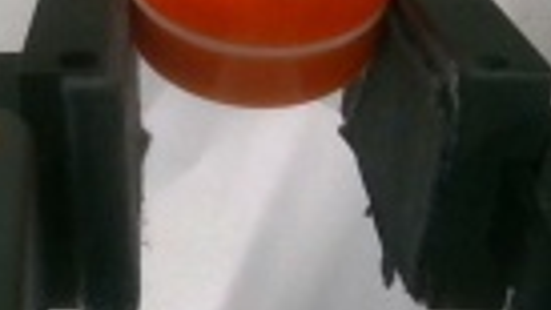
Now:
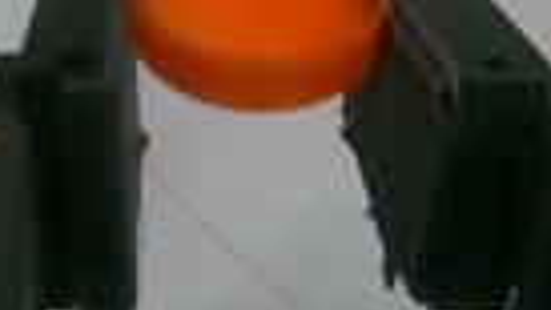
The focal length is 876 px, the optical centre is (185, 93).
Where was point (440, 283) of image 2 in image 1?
on the gripper
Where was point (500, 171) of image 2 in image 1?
on the gripper
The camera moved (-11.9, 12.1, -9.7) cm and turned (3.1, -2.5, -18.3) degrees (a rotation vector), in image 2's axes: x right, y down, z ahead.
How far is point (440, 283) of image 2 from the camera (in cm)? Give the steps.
In image 1: it moves with the camera, so can't triangulate
Estimated depth ~ 9.1 cm
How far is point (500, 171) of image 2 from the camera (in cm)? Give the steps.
In image 1: it moves with the camera, so can't triangulate
Estimated depth ~ 8.6 cm
